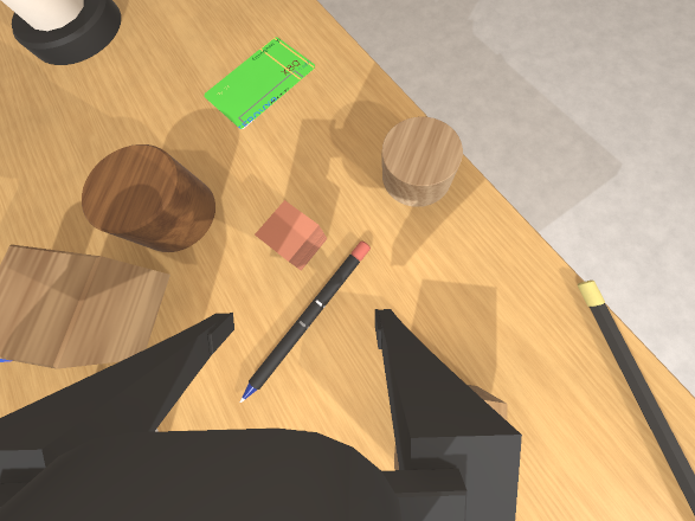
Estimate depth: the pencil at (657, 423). It's about 156 mm away.
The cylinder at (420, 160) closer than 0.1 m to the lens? no
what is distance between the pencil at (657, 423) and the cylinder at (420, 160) roughly 192 mm
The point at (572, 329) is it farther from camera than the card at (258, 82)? no
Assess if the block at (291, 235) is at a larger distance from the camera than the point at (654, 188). no
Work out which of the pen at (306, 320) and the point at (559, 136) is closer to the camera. Closer: the pen at (306, 320)
